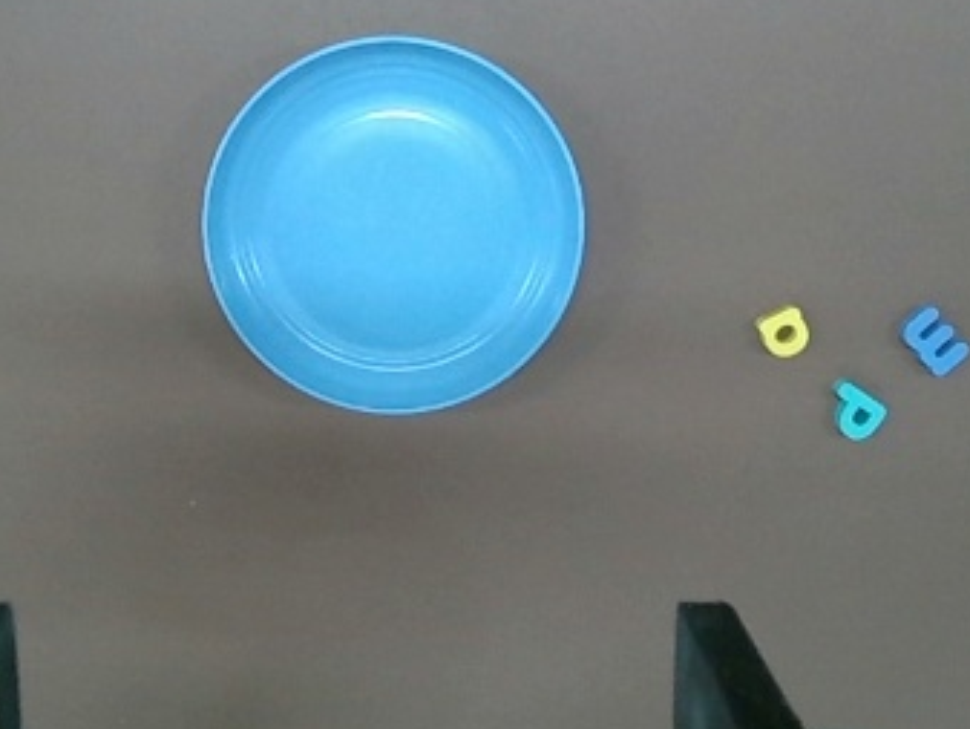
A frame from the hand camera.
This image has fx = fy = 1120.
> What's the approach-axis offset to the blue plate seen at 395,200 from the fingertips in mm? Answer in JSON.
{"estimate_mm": 438}
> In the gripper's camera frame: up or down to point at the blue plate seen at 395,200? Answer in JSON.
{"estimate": "up"}
